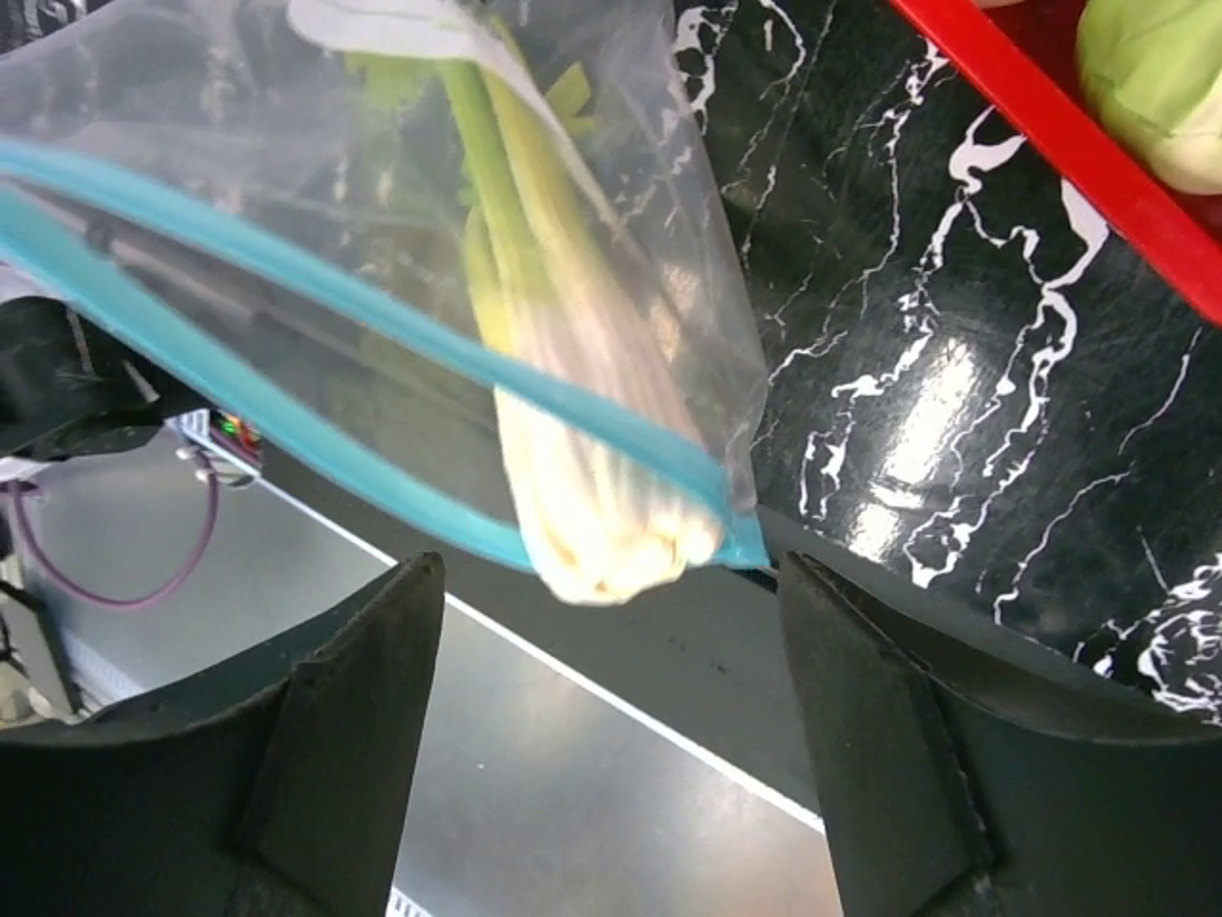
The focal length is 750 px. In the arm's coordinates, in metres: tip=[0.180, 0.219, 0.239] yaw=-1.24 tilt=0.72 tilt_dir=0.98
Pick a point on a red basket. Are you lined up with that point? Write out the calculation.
Red basket: pixel (1012, 48)
Spot straight below the gripper: (849, 368)
Gap right in the image ≈ 0.053 m
Gap up in the image ≈ 0.112 m
Image right, in the arm's axes = (cos(yaw), sin(yaw)) = (cos(-1.24), sin(-1.24)) = (0.325, -0.946)
Image up, in the arm's axes = (-sin(yaw), cos(yaw)) = (0.946, 0.325)
Move = gap right × image right + gap up × image up = 0.053 × (0.325, -0.946) + 0.112 × (0.946, 0.325) = (0.123, -0.014) m
New position = tip + move = (0.180, 0.219) + (0.123, -0.014) = (0.303, 0.205) m
Length of the move = √(0.123² + (-0.014)²) = 0.124 m
Lined up (within 0.02 m)? 0.124 ≥ 0.02, so no
